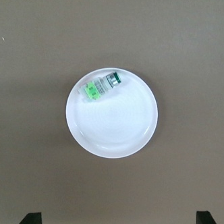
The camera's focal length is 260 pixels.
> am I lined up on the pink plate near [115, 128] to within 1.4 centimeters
No.
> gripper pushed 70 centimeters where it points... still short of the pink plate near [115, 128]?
No.
